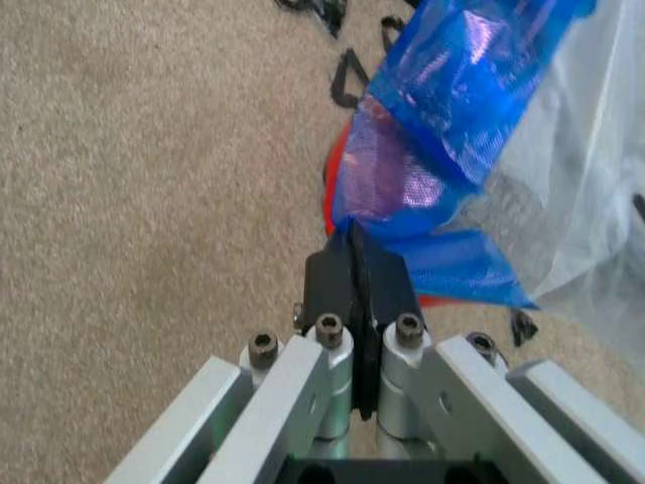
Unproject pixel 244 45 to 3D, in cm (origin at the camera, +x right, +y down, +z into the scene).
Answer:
(-8.8, -16.9, 36.8)

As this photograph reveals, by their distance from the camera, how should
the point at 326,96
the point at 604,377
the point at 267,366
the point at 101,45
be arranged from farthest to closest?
1. the point at 604,377
2. the point at 326,96
3. the point at 101,45
4. the point at 267,366

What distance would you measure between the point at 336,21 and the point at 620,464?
0.450 m

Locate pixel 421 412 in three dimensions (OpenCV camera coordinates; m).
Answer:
(0.025, 0.032, 0.083)

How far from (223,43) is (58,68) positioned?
0.495 ft

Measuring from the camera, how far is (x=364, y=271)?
0.363 feet

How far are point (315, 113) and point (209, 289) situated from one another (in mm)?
201

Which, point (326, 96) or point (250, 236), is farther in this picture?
point (326, 96)

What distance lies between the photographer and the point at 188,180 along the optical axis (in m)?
0.318

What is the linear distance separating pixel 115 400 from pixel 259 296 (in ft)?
0.451

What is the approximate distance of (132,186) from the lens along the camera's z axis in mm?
294

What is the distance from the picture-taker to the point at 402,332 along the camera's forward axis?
8.8 centimetres

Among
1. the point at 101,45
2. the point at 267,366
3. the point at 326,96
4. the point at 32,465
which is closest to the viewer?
the point at 267,366

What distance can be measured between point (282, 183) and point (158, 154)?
125 millimetres

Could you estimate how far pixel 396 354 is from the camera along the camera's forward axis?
0.086 m

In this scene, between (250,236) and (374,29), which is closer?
(250,236)

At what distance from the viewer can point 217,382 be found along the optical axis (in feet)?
0.241

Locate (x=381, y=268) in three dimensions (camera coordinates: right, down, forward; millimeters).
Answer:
(20, 6, 111)

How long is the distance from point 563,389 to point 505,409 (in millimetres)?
17

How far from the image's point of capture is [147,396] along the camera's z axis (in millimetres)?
272

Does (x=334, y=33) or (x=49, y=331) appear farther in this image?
(x=334, y=33)

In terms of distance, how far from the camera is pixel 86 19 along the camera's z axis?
0.981 feet

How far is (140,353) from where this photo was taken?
276 mm
